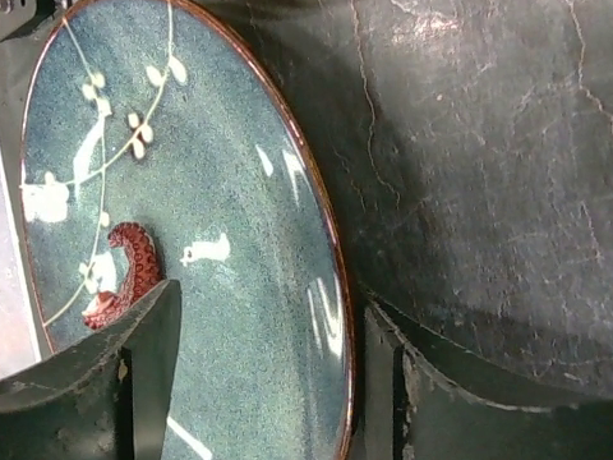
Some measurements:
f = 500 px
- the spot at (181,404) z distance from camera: 8.0 in.
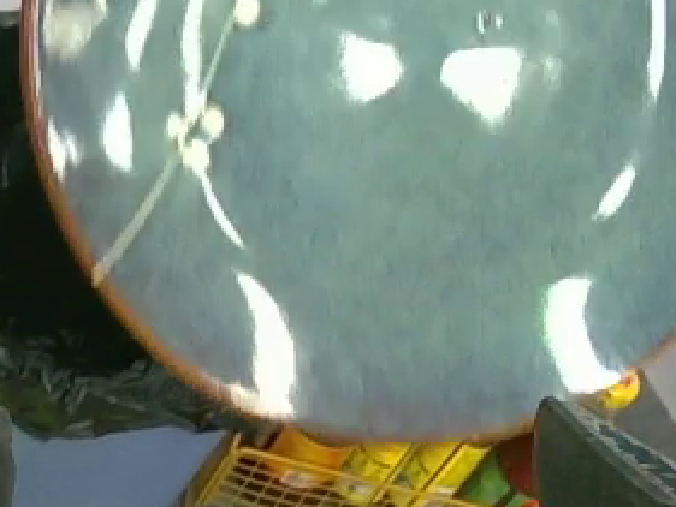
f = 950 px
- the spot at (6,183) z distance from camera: 21.5 in.
